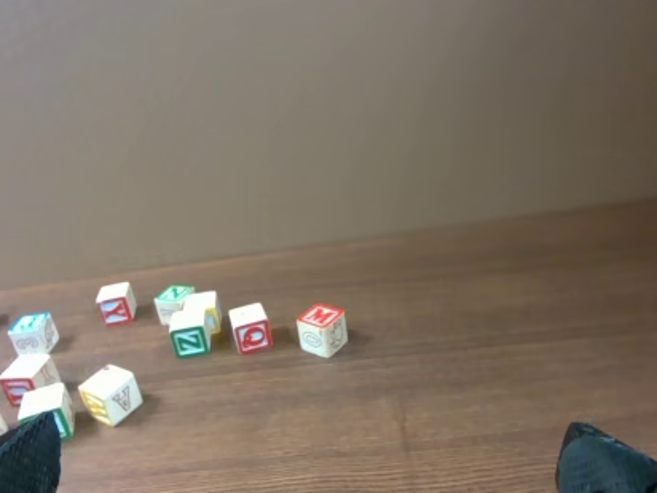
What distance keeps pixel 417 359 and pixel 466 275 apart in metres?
0.146

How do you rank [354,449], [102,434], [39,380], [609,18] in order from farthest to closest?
[609,18] → [39,380] → [102,434] → [354,449]

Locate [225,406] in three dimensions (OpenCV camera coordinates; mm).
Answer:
(-78, 121, 388)

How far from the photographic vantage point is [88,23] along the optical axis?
522 millimetres

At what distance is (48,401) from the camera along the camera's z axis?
14.48 inches

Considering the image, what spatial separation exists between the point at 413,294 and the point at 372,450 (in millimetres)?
201

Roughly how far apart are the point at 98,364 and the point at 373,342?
9.78 inches

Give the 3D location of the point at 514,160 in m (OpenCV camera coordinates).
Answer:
(0.219, -0.101, 0.620)

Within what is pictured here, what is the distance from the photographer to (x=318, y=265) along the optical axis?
0.589 m

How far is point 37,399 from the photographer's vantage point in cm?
37.1

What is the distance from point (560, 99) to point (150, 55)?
0.454 m

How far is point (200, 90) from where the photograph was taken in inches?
21.97

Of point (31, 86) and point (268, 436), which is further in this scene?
point (31, 86)

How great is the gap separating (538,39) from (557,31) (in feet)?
0.070

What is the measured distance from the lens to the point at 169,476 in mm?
330

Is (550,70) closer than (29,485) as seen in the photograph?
No

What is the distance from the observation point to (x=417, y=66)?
56.7 centimetres

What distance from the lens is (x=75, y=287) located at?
0.612 m

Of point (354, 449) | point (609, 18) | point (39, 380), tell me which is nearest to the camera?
point (354, 449)

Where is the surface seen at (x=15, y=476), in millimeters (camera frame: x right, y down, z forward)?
(-49, 36, 78)

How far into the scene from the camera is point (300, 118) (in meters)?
0.580

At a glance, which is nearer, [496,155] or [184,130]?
[184,130]

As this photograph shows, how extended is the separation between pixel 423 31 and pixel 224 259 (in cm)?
34.4
